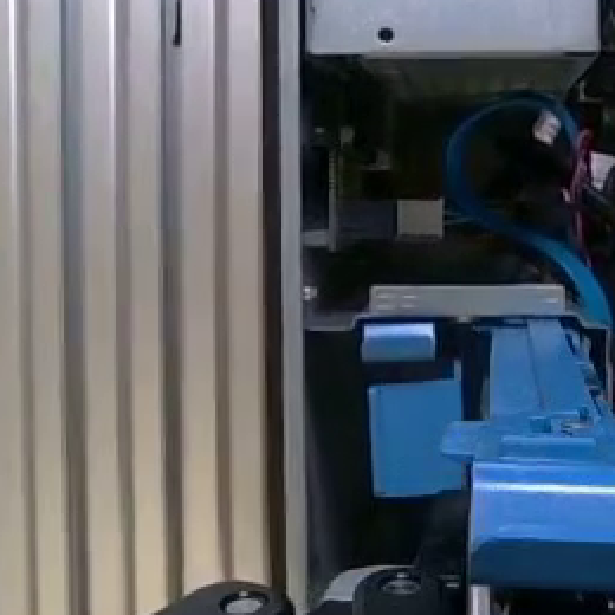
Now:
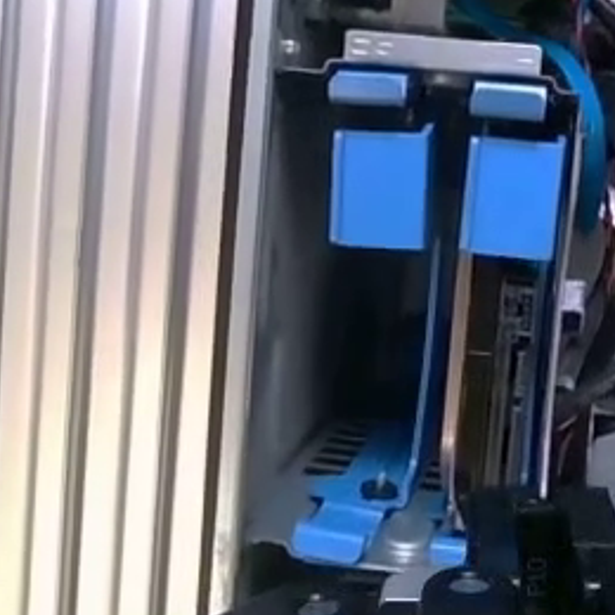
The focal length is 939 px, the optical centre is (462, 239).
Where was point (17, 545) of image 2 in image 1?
out of view
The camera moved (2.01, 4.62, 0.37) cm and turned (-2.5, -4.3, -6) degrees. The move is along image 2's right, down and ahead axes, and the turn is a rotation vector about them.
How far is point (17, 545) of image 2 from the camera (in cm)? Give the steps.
Same point in image 1: out of view, so can't triangulate
Depth ≈ 39.0 cm
